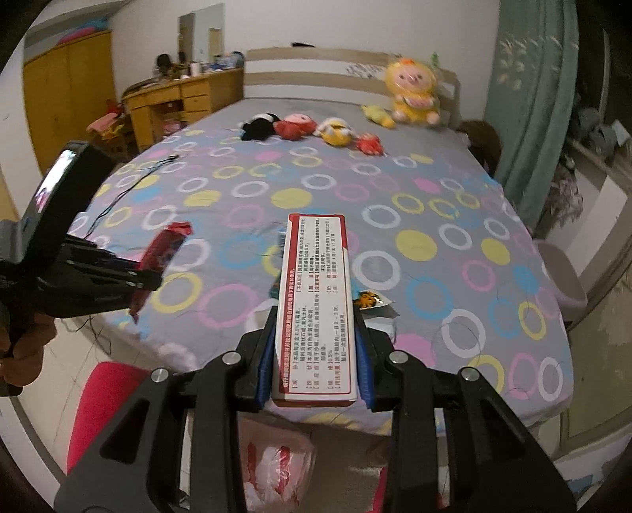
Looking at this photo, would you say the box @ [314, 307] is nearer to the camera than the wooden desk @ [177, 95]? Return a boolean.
True

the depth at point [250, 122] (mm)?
Approx. 1016 millimetres

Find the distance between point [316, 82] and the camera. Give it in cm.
Approx. 160.1 centimetres

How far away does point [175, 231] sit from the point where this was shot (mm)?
Approx. 195 millimetres

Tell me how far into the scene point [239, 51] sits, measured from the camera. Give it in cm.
Approx. 153.8 centimetres

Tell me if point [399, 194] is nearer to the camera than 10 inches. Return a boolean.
False

